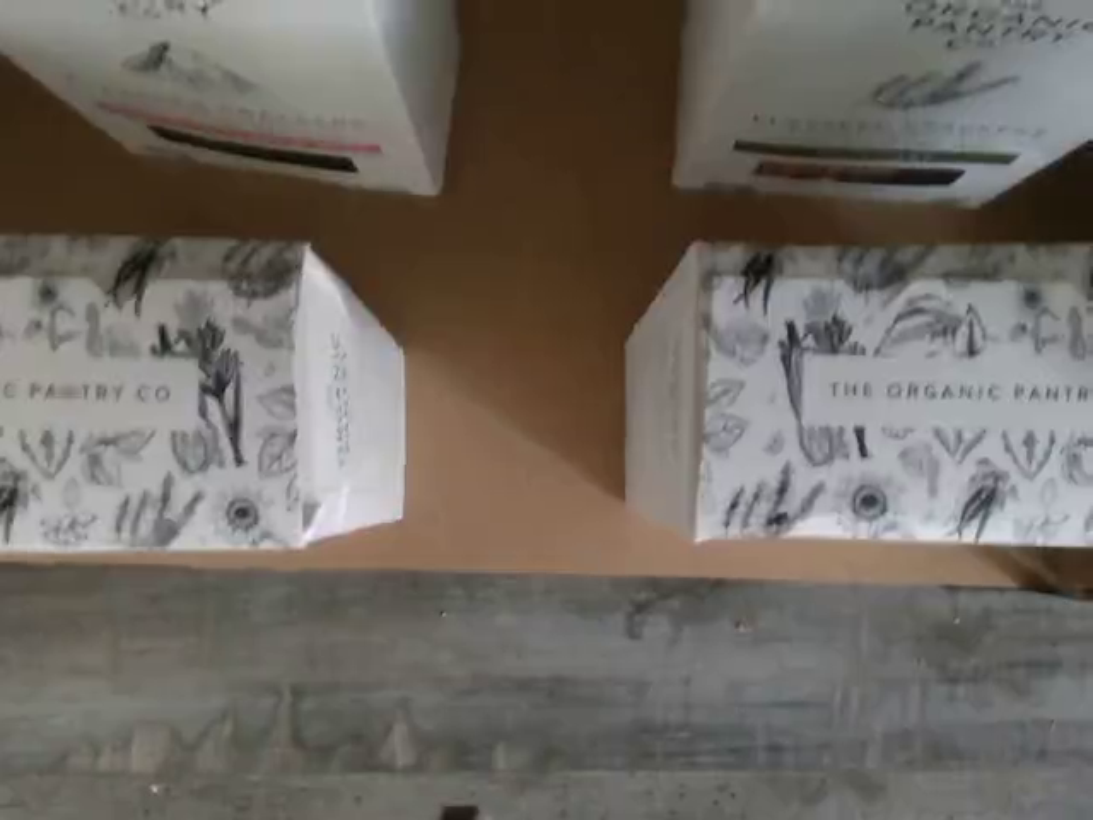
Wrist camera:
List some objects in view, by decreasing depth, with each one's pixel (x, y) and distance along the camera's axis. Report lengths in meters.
1. white cardboard box: [957, 101], 0.301 m
2. white cardboard box: [350, 93], 0.297 m
3. white patterned box: [926, 393], 0.214 m
4. white patterned box: [156, 393], 0.208 m

